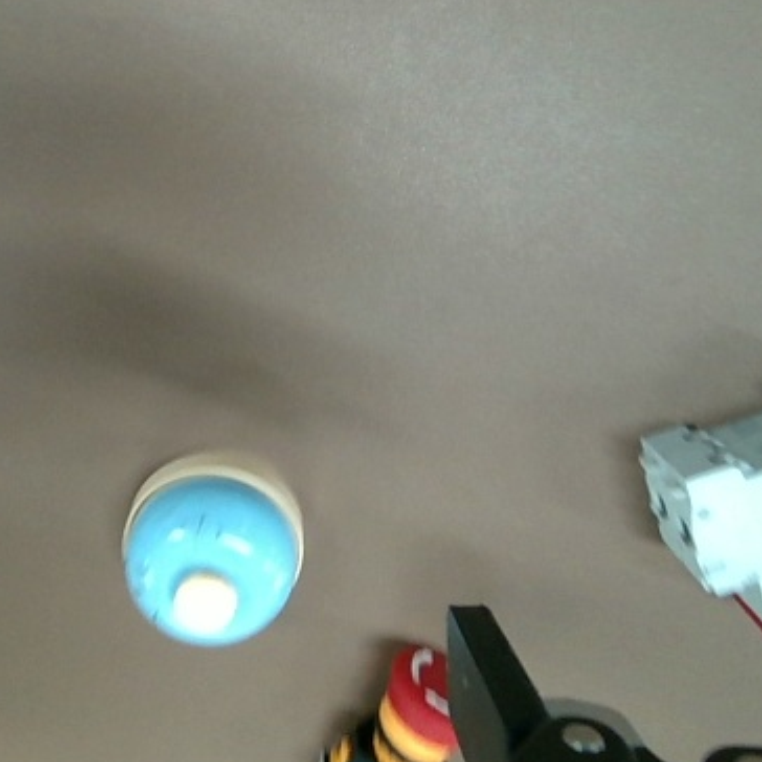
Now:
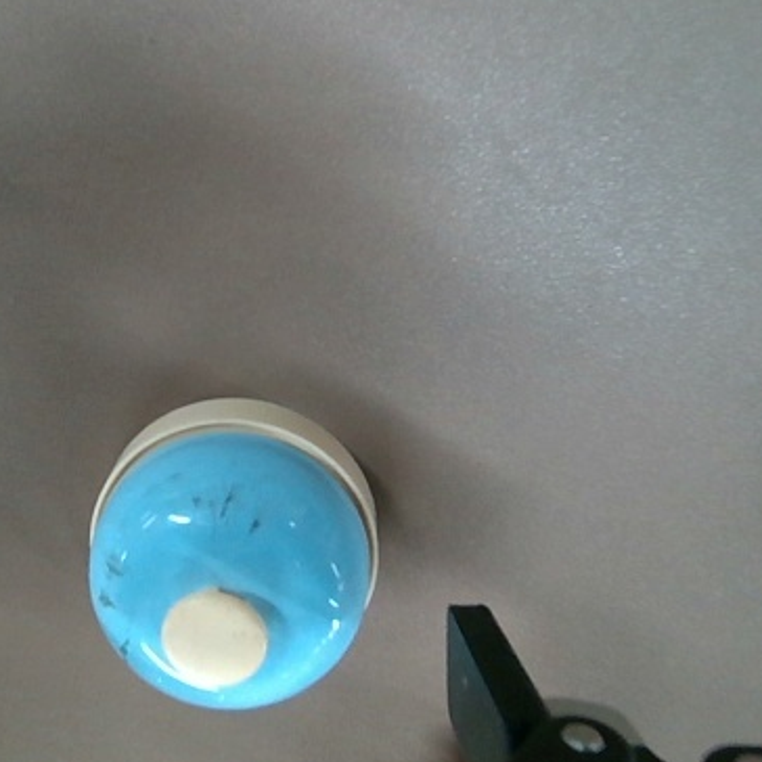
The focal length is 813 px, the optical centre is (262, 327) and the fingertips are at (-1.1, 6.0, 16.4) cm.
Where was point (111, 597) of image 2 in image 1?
[140, 589]
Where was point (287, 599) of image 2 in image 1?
[246, 577]
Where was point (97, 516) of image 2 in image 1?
[126, 536]
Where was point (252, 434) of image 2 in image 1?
[218, 477]
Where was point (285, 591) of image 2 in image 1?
[244, 572]
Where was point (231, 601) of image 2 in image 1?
[213, 583]
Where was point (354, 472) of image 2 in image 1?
[285, 491]
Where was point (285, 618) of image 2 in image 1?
[246, 588]
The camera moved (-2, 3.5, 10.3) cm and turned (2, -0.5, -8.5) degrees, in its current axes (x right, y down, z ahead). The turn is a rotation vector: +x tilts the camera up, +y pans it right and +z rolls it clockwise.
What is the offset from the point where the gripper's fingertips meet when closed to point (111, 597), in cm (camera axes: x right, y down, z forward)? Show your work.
Same point in image 1: (140, 589)
Lens distortion: small
Corrected for the turn = (140, 589) rotated by (-2, 0.5, 8.5) degrees = (106, 599)
Disparity in x = 106 - 111 = -5 px, too small to triangulate
Estimated depth ≈ 15.6 cm
Right of the camera = (x - centre x) · depth / focal length = (111 - 262) · 15.6 / 813 = -2.9 cm
Down from the camera = (y - centre y) · depth / focal length = (597 - 327) · 15.6 / 813 = 5.2 cm
From the fingertips = (right, down, depth) - fingertips = (-2.9, 5.2, 15.6) - (-1.1, 6.0, 16.4) = (-1.8, -0.8, -0.8) cm
Would the fingertips close on that exact spot? yes
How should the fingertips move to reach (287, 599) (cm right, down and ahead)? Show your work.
Same point in image 1: (246, 577)
Lens distortion: small
Corrected for the turn = (246, 577) rotated by (-2, 0.5, 8.5) degrees = (214, 604)
Disparity in x = 214 - 287 = -73 px
Pixels from centre = 214 - 262 = -48 px
Depth = (focal length · move right - pixels from centre · move ahead) / disparity = (813 · (-2) - (-48) · 10.3) / (-73) = (-1626 - (-494.4)) / (-73) = -1131.6 / (-73) = 15.5 cm
Right of the camera = (x - centre x) · depth / focal length = (287 - 262) · 15.5 / 813 = 0.5 cm
Down from the camera = (y - centre y) · depth / focal length = (599 - 327) · 15.5 / 813 = 5.2 cm
From the fingertips = (right, down, depth) - fingertips = (0.5, 5.2, 15.5) - (-1.1, 6.0, 16.4) = (1.6, -0.8, -0.9) cm
Would the fingertips close on that exact spot? yes
